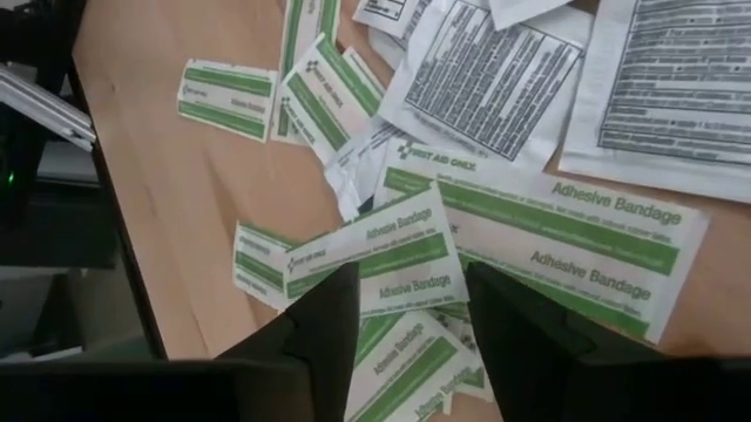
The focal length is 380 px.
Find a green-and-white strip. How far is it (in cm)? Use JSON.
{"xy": [394, 239], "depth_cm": 13.3}
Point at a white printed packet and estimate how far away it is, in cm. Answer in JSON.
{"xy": [225, 93], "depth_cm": 20.4}
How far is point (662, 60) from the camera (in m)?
0.090
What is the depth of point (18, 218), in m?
0.467
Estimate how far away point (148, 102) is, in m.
0.263
